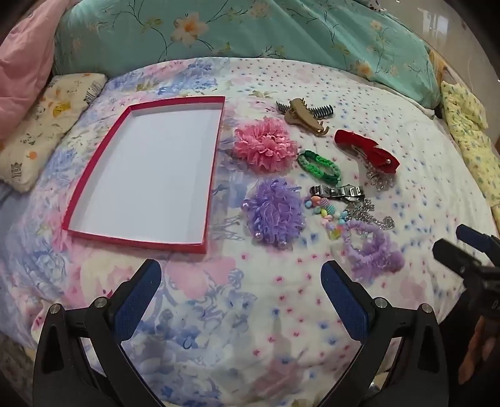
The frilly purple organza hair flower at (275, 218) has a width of 2.5 inches.
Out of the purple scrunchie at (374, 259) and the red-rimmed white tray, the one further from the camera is the red-rimmed white tray.
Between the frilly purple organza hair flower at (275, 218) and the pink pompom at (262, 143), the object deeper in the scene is the pink pompom.
